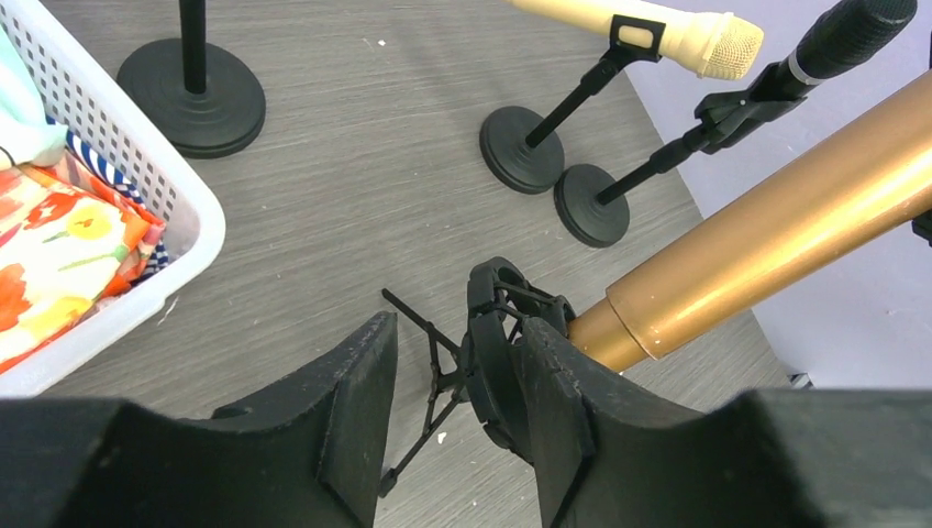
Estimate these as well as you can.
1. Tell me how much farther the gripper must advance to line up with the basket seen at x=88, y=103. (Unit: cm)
around 18.3 cm
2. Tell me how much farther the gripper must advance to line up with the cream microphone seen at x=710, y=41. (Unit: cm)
around 28.3 cm
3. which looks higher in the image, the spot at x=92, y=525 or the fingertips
the fingertips
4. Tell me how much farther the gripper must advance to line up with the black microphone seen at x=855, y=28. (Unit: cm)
around 23.8 cm
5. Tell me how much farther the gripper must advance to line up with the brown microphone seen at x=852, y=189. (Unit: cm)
around 4.1 cm
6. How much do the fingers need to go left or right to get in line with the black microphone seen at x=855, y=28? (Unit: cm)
right by 26.0 cm
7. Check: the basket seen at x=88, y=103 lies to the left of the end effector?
yes
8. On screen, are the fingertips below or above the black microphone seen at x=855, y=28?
below
